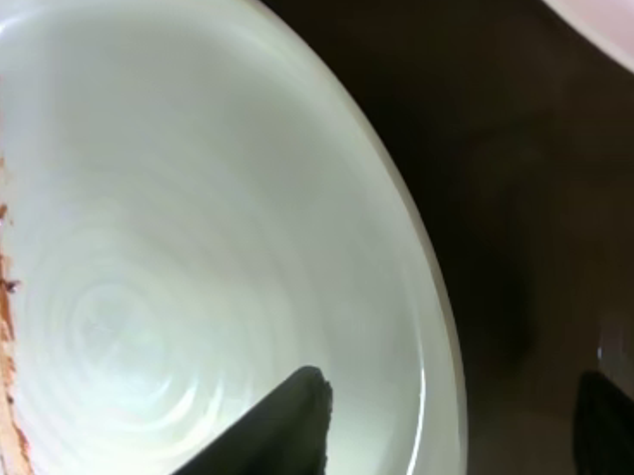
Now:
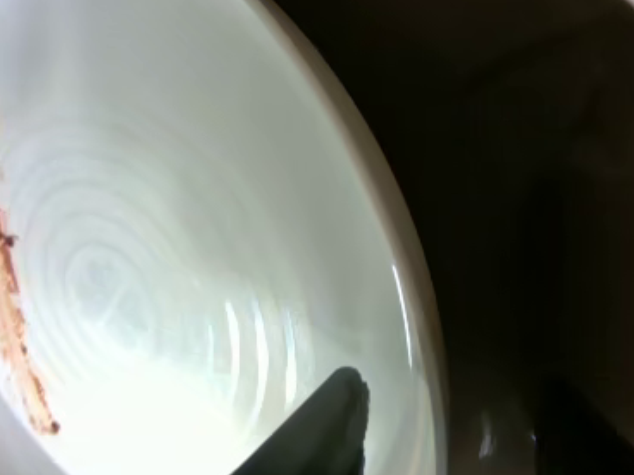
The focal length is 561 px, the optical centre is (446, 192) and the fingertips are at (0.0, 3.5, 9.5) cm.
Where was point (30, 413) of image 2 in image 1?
[6, 470]
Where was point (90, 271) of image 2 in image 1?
[98, 309]
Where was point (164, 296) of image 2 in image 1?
[178, 327]
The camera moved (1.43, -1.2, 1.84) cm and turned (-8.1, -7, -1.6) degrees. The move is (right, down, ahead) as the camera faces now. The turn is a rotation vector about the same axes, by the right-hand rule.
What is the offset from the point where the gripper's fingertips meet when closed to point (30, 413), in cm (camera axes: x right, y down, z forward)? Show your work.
Same point in image 1: (6, 470)
Lens distortion: small
Corrected for the turn = (6, 470) rotated by (8.1, 7, 1.6) degrees = (121, 350)
Shift in x = 121 − 30 = 91 px
Pixels from centre = 121 − 446 = -325 px
Depth = (focal length × move right − pixels from centre × move ahead) ÷ shift = (561 × 1.43 − (-325) × 1.84) ÷ 91 = (802.23 − (-598)) ÷ 91 = 1400.23 ÷ 91 = 15.4 cm
Right of the camera ≈ -11.6 cm
Down from the camera ≈ 6.2 cm
From the fingertips = (right, down, depth) − fingertips = (-11.6, 6.2, 15.4) − (0.0, 3.5, 9.5) = (-11.6, 2.7, 5.9) cm
Is that point where the fingertips would close? no
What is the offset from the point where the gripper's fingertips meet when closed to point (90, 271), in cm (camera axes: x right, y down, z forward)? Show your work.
Same point in image 1: (98, 309)
Lens distortion: small
Corrected for the turn = (98, 309) rotated by (8.1, 7, 1.6) degrees = (190, 215)
Shift in x = 190 − 90 = 100 px
Pixels from centre = 190 − 446 = -256 px
Depth = (focal length × move right − pixels from centre × move ahead) ÷ shift = (561 × 1.43 − (-256) × 1.84) ÷ 100 = (802.23 − (-471.04)) ÷ 100 = 1273.27 ÷ 100 = 12.7 cm
Right of the camera = (x − centre x) × depth ÷ focal length = (90 − 446) × 12.7 ÷ 561 = -8.1 cm
Down from the camera = (y − centre y) × depth ÷ focal length = (271 − 192) × 12.7 ÷ 561 = 1.8 cm
From the fingertips = (right, down, depth) − fingertips = (-8.1, 1.8, 12.7) − (0.0, 3.5, 9.5) = (-8.1, -1.7, 3.2) cm
Is that point where the fingertips would close? no
